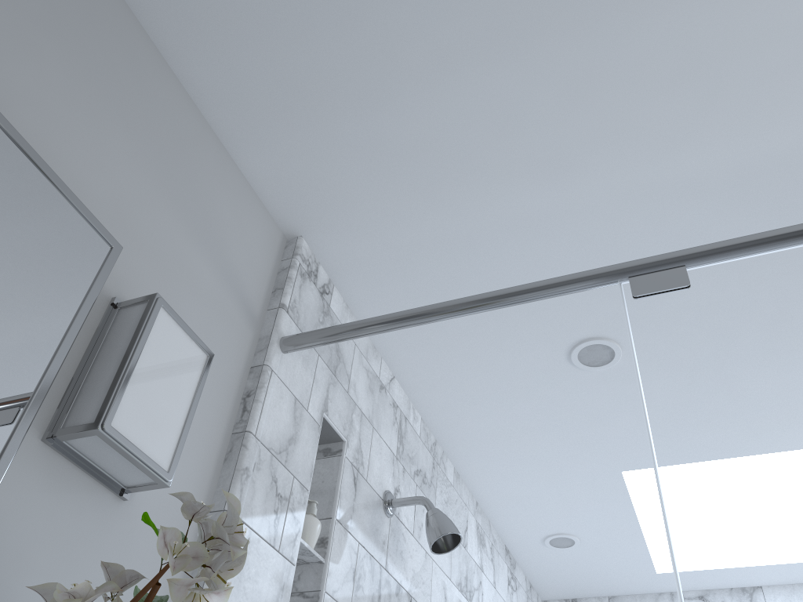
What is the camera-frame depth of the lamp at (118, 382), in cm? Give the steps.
Opposite edges: (174, 310), (94, 477)
Actual span across the view ≈ 28.5 cm
Span in pixels = √((174 - 94)² + (477 - 310)²) = 185 px
Focal length ≈ 700 px
Depth = focal length · actual span / span in pixels = 700 · 28.5 / 185 = 107.8 cm
